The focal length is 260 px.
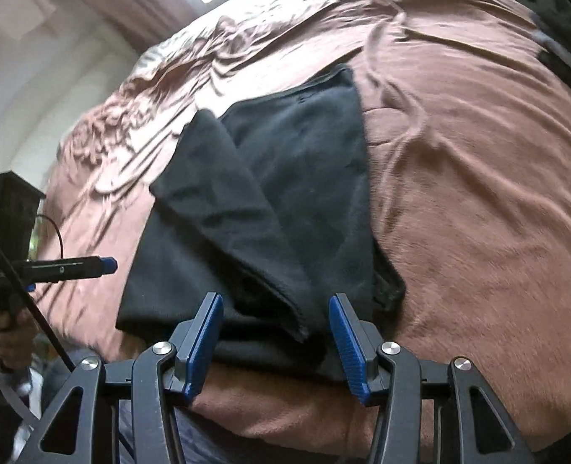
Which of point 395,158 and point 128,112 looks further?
point 128,112

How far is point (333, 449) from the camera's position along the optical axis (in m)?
0.13

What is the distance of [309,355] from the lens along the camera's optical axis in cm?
16.3

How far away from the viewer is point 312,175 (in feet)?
0.76

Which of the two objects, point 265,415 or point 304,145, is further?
point 304,145

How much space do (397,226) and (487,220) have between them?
0.257ft

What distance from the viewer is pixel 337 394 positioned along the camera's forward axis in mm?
149

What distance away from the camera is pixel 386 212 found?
0.20 meters

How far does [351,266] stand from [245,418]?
0.471 feet

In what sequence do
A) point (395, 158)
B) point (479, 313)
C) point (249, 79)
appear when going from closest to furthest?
point (479, 313) < point (395, 158) < point (249, 79)

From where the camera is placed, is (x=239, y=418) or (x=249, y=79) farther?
(x=249, y=79)

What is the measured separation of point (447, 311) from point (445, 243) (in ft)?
0.17

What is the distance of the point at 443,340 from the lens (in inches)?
5.34

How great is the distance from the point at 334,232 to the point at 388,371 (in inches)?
5.41

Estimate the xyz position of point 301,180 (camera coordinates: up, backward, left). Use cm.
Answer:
(4.7, -23.2, -1.5)

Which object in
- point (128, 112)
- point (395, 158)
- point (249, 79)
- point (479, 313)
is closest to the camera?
point (479, 313)

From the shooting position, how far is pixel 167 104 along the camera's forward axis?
575 millimetres

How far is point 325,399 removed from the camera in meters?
0.15

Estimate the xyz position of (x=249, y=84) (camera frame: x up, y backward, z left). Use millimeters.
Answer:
(253, -388, 59)

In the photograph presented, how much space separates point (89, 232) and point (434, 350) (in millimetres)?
643

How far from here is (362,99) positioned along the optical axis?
0.27 m

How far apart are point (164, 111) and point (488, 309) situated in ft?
2.35

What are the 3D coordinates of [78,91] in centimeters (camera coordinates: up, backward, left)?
(71.0, -83.3, 102.7)
